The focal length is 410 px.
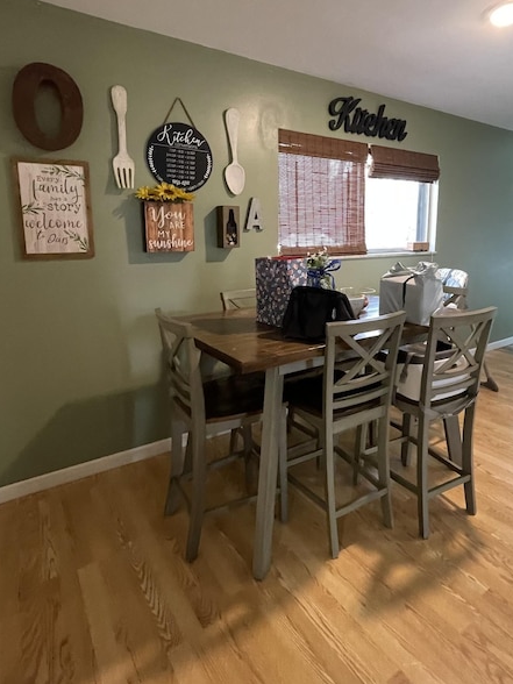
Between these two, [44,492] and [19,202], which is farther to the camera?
[44,492]

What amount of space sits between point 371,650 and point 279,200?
237 centimetres

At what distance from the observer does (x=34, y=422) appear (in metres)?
2.25

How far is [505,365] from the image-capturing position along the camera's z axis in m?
4.00

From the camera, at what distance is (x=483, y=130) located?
367 centimetres

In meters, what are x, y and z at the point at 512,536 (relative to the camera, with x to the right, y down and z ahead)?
(1.14, 0.84, 1.85)

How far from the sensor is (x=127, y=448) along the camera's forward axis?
2.53 m

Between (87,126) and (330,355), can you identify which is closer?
(330,355)

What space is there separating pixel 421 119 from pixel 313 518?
3251 mm

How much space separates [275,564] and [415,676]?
60 cm

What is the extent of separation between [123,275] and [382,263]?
6.93 ft

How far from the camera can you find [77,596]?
5.58 ft

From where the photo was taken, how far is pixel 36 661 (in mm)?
1481

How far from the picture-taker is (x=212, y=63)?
7.38 feet

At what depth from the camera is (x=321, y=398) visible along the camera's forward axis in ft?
5.87

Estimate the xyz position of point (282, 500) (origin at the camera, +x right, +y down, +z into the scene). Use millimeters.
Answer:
(130, 707, 1982)

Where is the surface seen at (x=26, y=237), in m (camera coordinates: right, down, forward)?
(-1.10, -0.52, 2.00)

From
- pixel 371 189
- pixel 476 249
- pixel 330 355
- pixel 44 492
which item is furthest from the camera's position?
pixel 476 249

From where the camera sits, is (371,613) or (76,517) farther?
(76,517)

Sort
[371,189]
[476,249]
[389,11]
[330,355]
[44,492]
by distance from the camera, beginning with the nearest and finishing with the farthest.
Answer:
[330,355], [389,11], [44,492], [371,189], [476,249]

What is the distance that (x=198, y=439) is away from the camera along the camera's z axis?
5.51 ft

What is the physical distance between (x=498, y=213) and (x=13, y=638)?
4838 millimetres

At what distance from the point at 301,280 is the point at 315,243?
1324 millimetres
